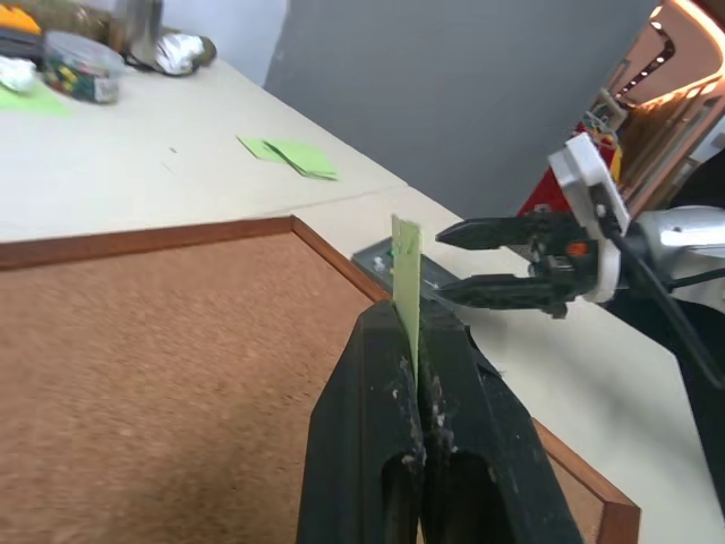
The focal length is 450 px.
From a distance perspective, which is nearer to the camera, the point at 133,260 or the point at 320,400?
the point at 320,400

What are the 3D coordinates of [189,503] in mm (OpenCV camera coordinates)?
(-60, 81, 155)

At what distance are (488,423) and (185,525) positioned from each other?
13.4 cm

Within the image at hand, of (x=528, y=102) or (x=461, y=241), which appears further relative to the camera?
(x=528, y=102)

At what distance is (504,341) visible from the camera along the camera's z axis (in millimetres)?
358

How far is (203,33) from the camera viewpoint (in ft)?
2.310

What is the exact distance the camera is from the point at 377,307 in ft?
0.282

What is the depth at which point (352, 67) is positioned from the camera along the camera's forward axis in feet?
2.702

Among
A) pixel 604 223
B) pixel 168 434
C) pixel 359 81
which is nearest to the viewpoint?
pixel 168 434

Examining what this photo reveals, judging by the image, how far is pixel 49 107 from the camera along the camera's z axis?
37.3 cm

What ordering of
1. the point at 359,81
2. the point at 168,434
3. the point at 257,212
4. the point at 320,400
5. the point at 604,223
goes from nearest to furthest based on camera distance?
the point at 320,400
the point at 168,434
the point at 604,223
the point at 257,212
the point at 359,81

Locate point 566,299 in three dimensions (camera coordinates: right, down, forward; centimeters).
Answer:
(14.0, 1.8, 30.4)

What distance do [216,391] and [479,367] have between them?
157 millimetres

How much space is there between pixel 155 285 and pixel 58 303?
46 mm

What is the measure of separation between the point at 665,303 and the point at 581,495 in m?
0.123

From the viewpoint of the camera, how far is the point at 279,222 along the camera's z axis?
345 mm

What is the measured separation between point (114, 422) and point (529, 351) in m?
0.304

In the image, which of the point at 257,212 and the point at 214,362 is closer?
the point at 214,362

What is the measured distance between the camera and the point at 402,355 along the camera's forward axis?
0.071m

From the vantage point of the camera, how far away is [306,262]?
325mm

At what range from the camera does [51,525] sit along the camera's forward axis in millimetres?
133

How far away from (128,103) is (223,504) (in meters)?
0.426

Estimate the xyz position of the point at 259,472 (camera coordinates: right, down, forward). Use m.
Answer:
(-0.040, 0.078, 0.175)
